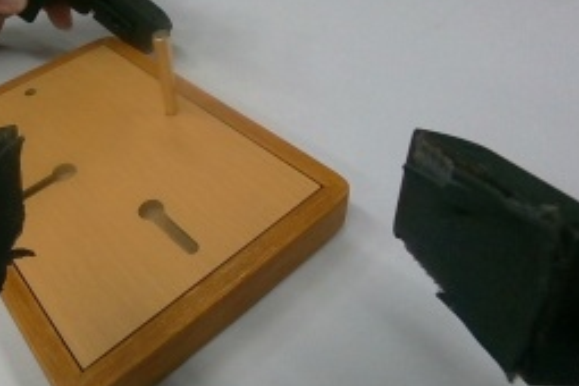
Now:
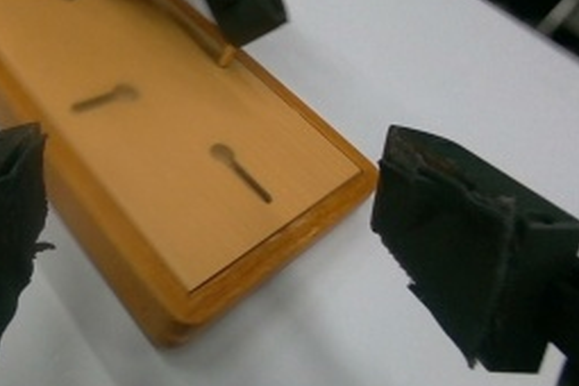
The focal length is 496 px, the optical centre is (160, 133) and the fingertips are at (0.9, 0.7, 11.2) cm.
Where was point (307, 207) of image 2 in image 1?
[239, 248]
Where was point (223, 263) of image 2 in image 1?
[127, 331]
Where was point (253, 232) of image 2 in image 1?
[168, 290]
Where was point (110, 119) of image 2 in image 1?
[42, 202]
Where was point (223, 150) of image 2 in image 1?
[155, 206]
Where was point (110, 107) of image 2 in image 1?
[45, 191]
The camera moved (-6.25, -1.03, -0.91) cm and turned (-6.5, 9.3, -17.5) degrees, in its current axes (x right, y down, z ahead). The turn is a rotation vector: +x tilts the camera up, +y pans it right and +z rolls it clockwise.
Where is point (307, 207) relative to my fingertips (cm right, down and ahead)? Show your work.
In image 1: (239, 248)
Lens distortion: small
Without the rotation = (239, 248) rotated by (6.5, -9.3, 17.5) degrees = (130, 196)
Shift in x = 130 - 307 = -177 px
Pixels from centre = 130 - 160 = -30 px
Depth = (focal length * move right - pixels from centre * move ahead) / shift = (496 * (-6.25) - (-30) * (-0.91)) / (-177) = (-3100 - 27.3) / (-177) = -3127.3 / (-177) = 17.7 cm
Right of the camera = (x - centre x) * depth / focal length = (307 - 160) * 17.7 / 496 = 5.2 cm
Down from the camera = (y - centre y) * depth / focal length = (207 - 133) * 17.7 / 496 = 2.6 cm
From the fingertips = (right, down, depth) - fingertips = (5.2, 2.6, 17.7) - (0.9, 0.7, 11.2) = (4.3, 1.9, 6.5) cm
Between the fingers? no
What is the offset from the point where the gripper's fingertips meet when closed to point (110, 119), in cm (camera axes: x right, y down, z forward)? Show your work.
In image 1: (42, 202)
Lens distortion: small
Without the rotation = (42, 202) rotated by (6.5, -9.3, 17.5) degrees = (-53, 95)
Shift in x = -53 - 110 = -163 px
Pixels from centre = -53 - 160 = -213 px
Depth = (focal length * move right - pixels from centre * move ahead) / shift = (496 * (-6.25) - (-213) * (-0.91)) / (-163) = (-3100 - 193.83) / (-163) = -3293.83 / (-163) = 20.2 cm
Right of the camera = (x - centre x) * depth / focal length = (110 - 160) * 20.2 / 496 = -2.0 cm
Down from the camera = (y - centre y) * depth / focal length = (119 - 133) * 20.2 / 496 = -0.6 cm
From the fingertips = (right, down, depth) - fingertips = (-2.0, -0.6, 20.2) - (0.9, 0.7, 11.2) = (-2.9, -1.3, 9.0) cm
Between the fingers? no
